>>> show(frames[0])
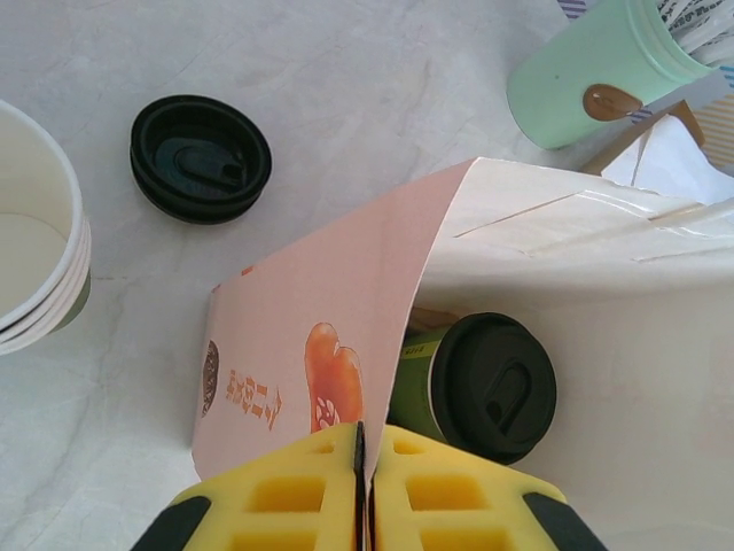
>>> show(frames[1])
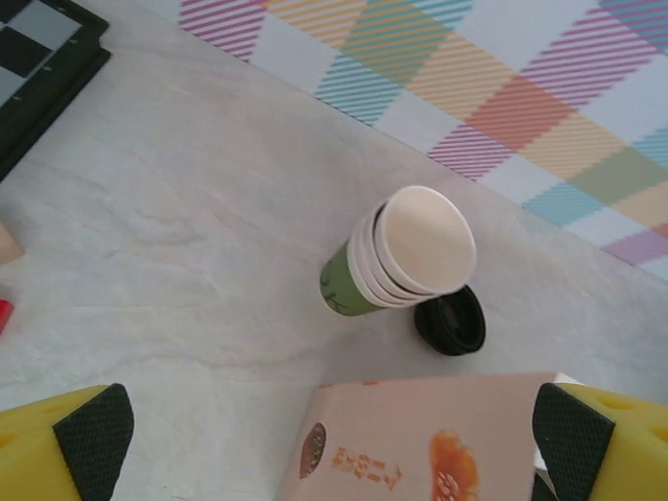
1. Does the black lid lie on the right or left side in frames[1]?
right
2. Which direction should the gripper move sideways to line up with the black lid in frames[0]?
left
